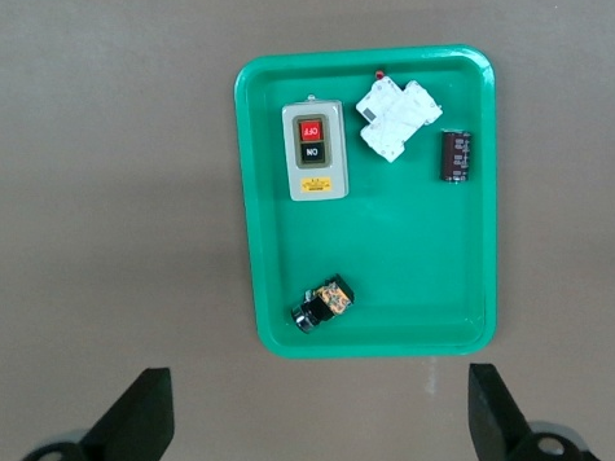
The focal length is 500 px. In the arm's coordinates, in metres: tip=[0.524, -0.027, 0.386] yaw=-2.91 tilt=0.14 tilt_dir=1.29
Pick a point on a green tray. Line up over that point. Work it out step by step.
Green tray: at (409, 238)
Where the gripper would land: (369, 169)
Error right in the image ≈ 0.044 m
Error up in the image ≈ -0.078 m
Image right, in the arm's axes = (cos(yaw), sin(yaw)) = (cos(-2.91), sin(-2.91)) = (-0.973, -0.230)
Image up, in the arm's axes = (-sin(yaw), cos(yaw)) = (0.230, -0.973)
Move = error right × image right + error up × image up = 0.044 × (-0.973, -0.230) + (-0.078) × (0.230, -0.973) = (-0.061, 0.066) m
Goal = tip + move = (0.524, -0.027) + (-0.061, 0.066) = (0.463, 0.039) m
Length of the move = √((-0.061)² + 0.066²) = 0.090 m
Lined up to begin with (within 0.02 m)? 0.090 ≥ 0.02, so no
